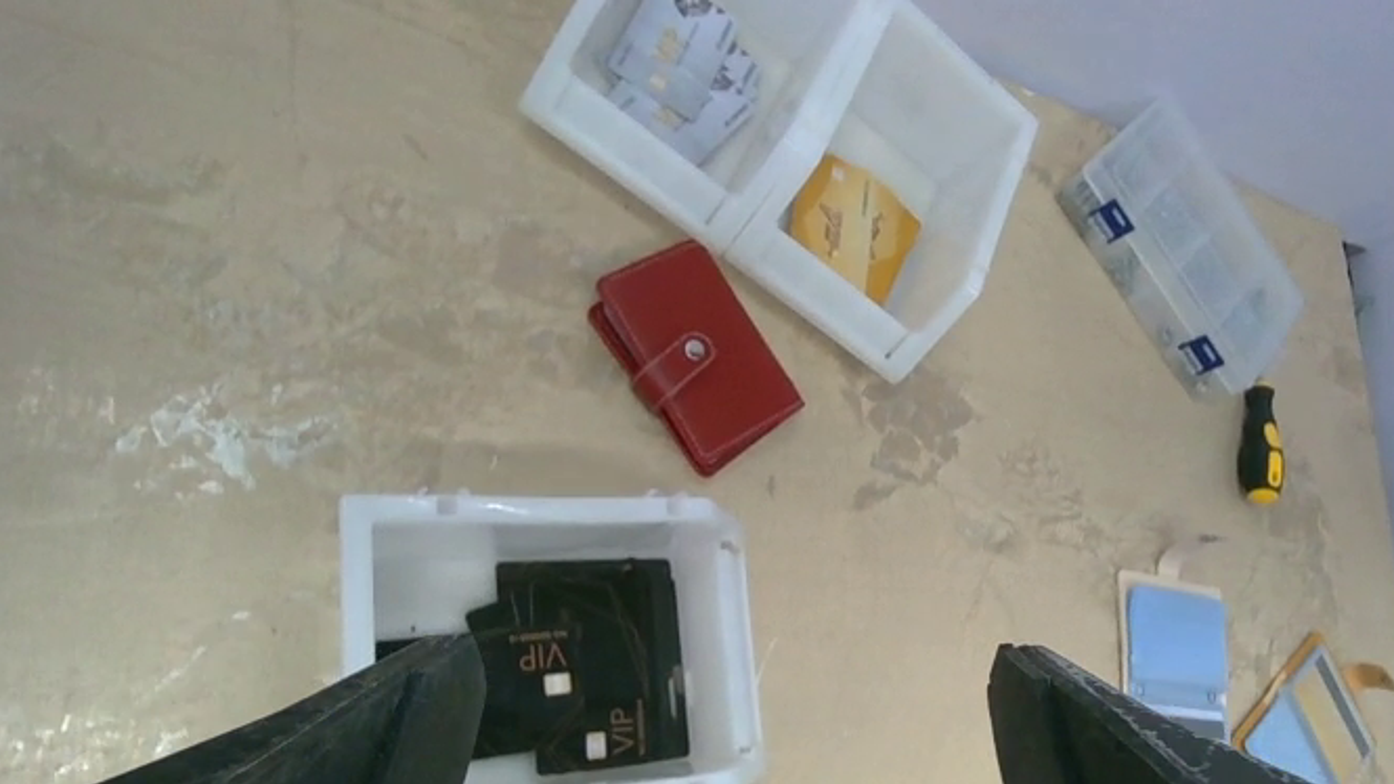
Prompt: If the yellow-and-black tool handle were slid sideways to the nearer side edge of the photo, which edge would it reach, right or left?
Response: Right.

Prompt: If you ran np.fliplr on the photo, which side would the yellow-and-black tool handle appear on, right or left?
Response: Left.

